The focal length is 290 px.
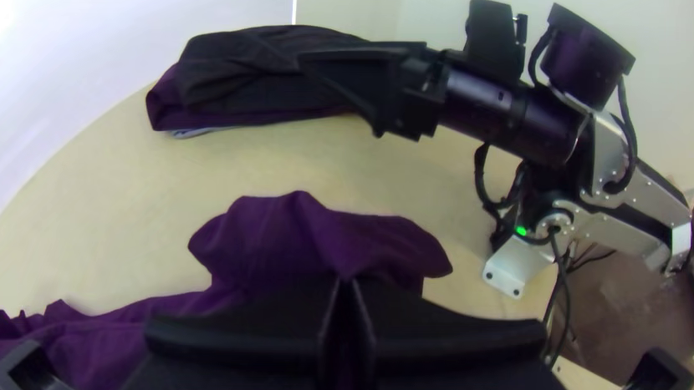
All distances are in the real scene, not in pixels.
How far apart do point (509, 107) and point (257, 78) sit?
31.4cm

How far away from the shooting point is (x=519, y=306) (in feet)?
0.835

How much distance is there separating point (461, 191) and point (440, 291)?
0.144m

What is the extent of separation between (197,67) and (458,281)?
1.318ft

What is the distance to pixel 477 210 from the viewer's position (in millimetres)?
332

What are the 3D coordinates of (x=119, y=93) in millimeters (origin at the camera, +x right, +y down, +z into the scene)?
(-520, -238, 478)

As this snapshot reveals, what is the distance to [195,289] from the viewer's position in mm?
231

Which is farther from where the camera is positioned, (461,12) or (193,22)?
(461,12)

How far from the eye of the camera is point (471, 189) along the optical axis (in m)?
0.353

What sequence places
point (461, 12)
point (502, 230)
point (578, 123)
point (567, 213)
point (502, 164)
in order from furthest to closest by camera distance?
point (461, 12) > point (502, 164) > point (502, 230) > point (567, 213) > point (578, 123)

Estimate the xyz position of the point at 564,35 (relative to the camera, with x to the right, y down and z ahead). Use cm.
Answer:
(13.5, -10.0, 11.9)

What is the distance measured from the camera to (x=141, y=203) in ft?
0.921

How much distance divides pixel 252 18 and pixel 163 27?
0.301 m

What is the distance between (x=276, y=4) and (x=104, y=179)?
0.763 m

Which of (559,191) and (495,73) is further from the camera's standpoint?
(559,191)

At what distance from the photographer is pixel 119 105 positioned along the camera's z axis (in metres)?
0.400

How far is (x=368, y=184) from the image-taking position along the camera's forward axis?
33.6 cm

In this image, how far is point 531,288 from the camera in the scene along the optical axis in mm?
269

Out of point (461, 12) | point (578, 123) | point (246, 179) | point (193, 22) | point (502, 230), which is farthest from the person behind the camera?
point (461, 12)

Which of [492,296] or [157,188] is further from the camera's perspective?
[157,188]

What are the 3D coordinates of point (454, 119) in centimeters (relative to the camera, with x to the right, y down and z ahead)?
(6.8, -4.8, 16.9)

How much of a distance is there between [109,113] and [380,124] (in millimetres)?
519

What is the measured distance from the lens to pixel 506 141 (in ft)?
0.545
